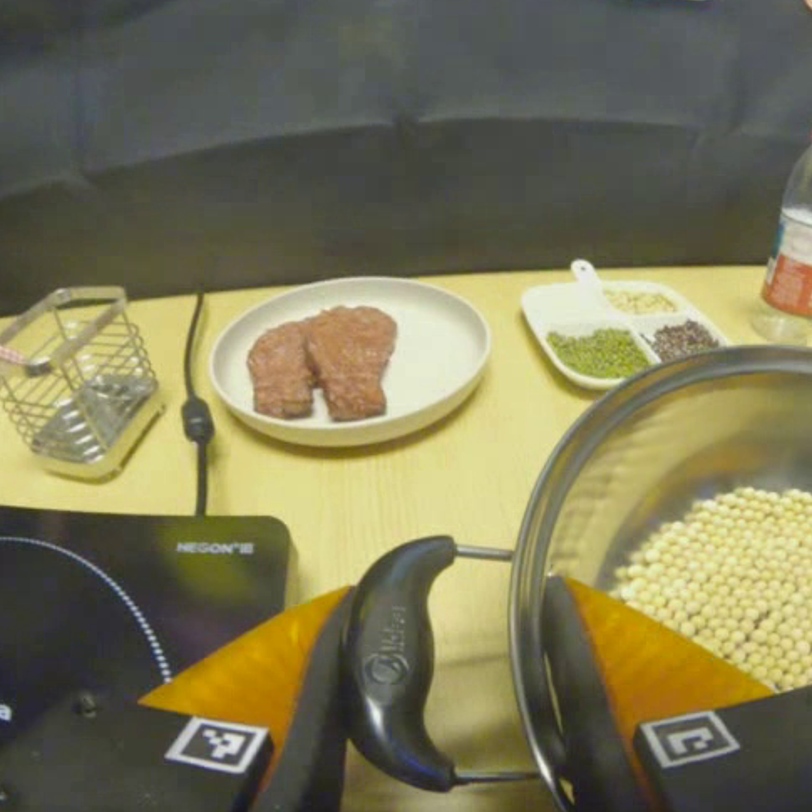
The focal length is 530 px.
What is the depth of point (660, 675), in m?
0.084
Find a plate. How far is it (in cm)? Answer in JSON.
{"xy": [441, 347], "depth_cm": 44.1}
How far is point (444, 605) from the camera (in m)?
0.242
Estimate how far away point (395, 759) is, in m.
0.079
